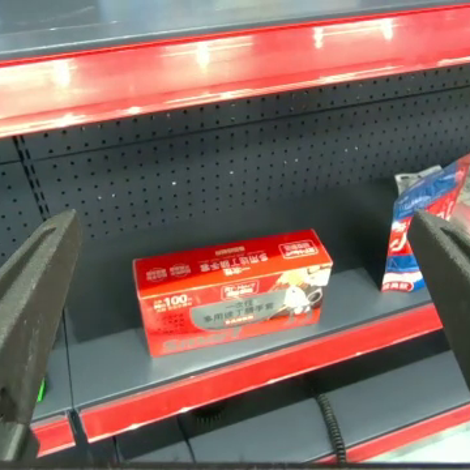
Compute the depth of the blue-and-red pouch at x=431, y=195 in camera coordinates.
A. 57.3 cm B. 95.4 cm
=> A. 57.3 cm
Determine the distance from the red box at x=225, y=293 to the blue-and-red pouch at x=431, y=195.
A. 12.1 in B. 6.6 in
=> A. 12.1 in
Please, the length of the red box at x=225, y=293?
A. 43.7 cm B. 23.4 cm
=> B. 23.4 cm
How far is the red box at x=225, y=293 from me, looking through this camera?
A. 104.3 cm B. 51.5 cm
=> B. 51.5 cm
